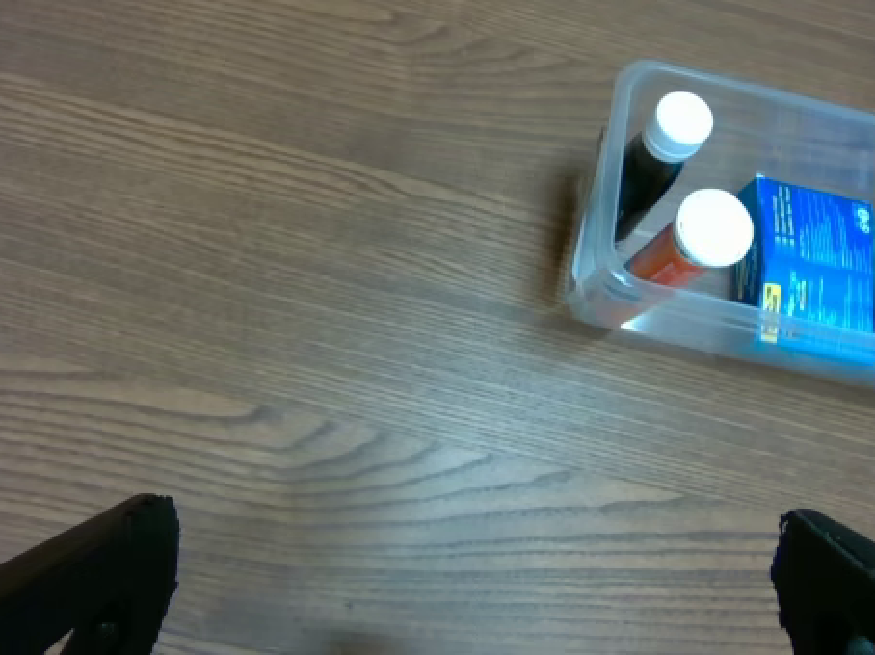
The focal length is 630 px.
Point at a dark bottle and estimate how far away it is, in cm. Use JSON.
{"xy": [675, 133], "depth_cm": 30.3}
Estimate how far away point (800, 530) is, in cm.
8.9
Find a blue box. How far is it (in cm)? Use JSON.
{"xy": [804, 276], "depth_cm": 38.1}
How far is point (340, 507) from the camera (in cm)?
34.2
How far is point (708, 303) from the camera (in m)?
0.30
